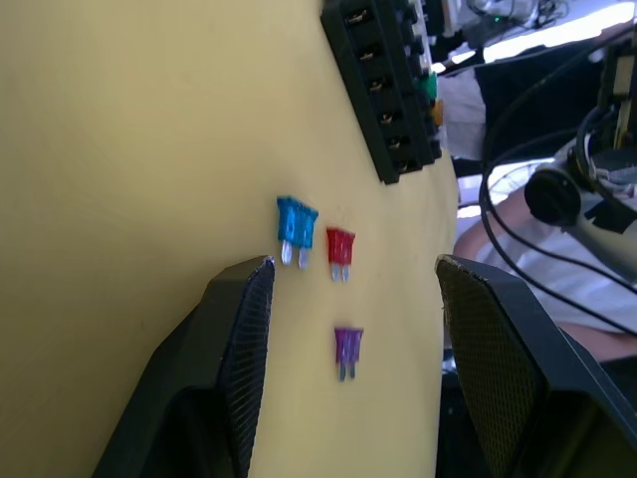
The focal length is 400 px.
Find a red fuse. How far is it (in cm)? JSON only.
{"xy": [339, 239], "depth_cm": 15.5}
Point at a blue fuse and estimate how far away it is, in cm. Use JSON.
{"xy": [297, 218], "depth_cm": 12.6}
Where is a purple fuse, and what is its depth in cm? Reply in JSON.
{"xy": [348, 336], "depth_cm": 15.2}
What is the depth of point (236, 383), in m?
0.06
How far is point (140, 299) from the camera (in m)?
0.07
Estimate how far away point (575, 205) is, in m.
0.38
